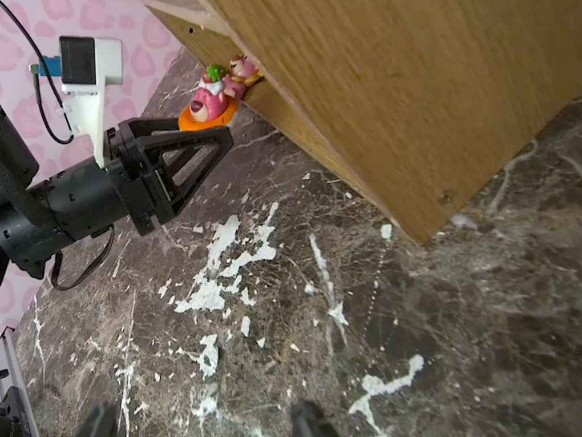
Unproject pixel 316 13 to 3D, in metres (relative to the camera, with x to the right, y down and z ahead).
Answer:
(0.008, -0.071, 0.146)

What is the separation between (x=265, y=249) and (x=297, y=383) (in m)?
0.109

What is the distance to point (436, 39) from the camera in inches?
7.00

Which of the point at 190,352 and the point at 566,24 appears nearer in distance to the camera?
the point at 566,24

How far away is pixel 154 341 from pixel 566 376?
298 mm

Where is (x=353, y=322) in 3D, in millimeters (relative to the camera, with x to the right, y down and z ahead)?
(35, 59, 251)

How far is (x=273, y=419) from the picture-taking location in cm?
24.8

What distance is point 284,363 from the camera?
263mm

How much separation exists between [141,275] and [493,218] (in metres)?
0.351

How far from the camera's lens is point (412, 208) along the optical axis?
8.55 inches

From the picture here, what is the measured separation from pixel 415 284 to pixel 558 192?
0.078m

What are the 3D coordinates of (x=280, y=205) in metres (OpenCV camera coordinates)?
(-0.012, -0.011, 0.345)

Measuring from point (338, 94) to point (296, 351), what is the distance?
0.163m

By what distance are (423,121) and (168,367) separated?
10.65 inches

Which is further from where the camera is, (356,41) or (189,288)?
(189,288)

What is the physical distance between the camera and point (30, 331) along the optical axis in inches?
22.38

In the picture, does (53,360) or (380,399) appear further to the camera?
(53,360)

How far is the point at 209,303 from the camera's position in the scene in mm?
336

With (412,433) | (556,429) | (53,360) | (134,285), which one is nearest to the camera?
(556,429)

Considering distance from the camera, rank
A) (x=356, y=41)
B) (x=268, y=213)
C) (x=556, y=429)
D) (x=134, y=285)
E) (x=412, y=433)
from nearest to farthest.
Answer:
(x=356, y=41)
(x=556, y=429)
(x=412, y=433)
(x=268, y=213)
(x=134, y=285)

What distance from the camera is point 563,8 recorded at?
0.205 meters

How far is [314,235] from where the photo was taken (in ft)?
0.998

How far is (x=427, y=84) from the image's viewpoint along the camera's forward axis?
0.611 ft
